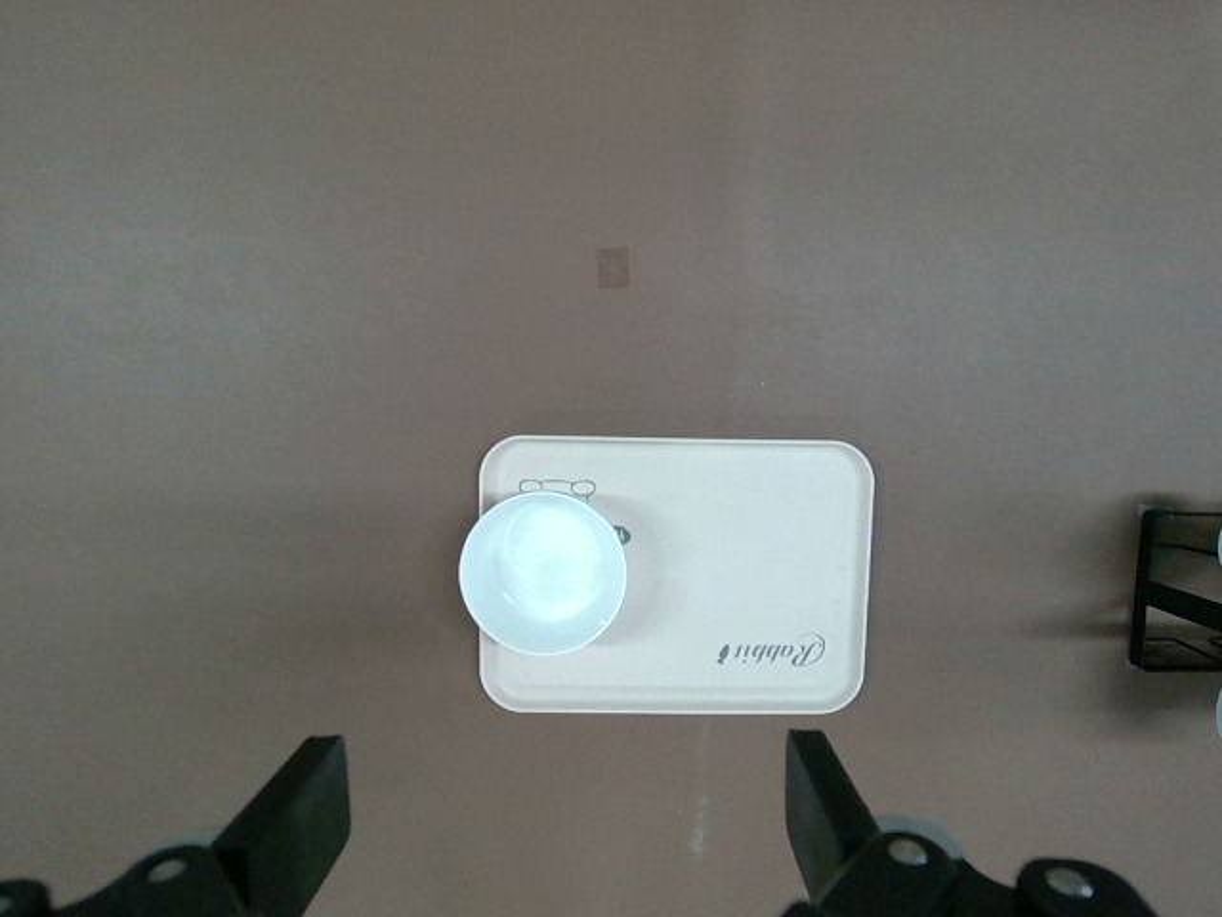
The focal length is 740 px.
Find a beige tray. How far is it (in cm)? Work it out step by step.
Location: (764, 554)
Edge pixels: (674, 712), (676, 439)
Apparent size = √((676 - 674)² + (712 - 439)²) = 273 px
Real size ≈ 22.0 cm
Depth = focal length × real size / apparent size = 740 × 22.0 / 273 = 59.6 cm
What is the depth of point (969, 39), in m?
0.552
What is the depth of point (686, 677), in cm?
59.5
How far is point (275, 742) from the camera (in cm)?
59.5
